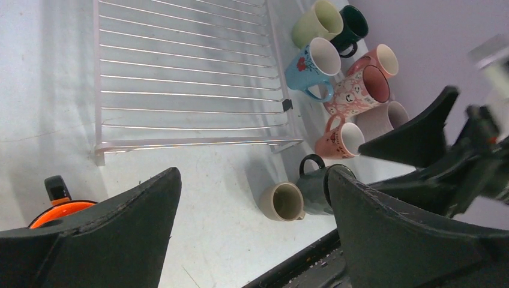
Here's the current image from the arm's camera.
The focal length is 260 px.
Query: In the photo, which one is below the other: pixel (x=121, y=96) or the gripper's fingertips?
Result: The gripper's fingertips appear below pixel (x=121, y=96) in the photo.
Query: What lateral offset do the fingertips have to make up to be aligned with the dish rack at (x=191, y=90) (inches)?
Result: For the dish rack at (x=191, y=90): 4.4 inches left.
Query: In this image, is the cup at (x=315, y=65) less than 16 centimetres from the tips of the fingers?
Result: no
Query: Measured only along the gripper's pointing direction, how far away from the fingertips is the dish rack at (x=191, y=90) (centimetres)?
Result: Still 28.4 centimetres.
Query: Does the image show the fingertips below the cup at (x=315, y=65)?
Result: Yes.
